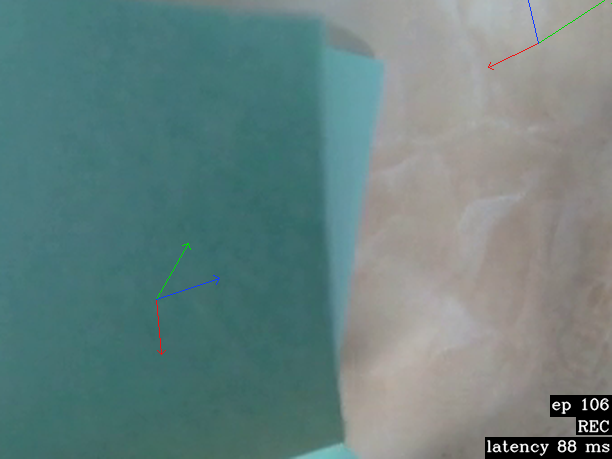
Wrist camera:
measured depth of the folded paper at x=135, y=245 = 7.5 centimetres
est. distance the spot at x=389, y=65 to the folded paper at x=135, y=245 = 4.5 centimetres
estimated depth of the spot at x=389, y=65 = 10.0 centimetres
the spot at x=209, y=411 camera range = 8.8 centimetres
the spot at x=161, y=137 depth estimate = 7.5 centimetres
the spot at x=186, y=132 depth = 7.7 centimetres
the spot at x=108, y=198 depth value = 7.2 centimetres
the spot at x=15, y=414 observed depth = 7.1 centimetres
